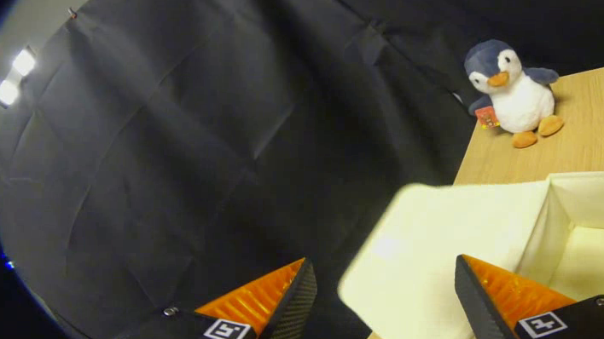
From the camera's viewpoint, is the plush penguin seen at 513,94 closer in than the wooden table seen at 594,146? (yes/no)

No

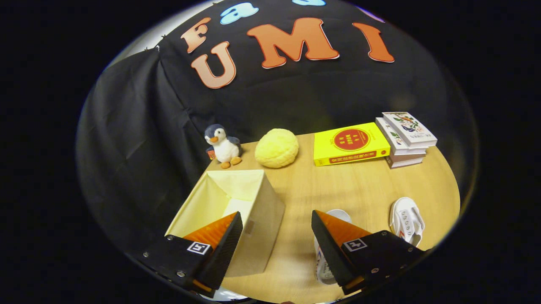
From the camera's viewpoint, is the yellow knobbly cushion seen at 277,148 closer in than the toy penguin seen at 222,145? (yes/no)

Yes

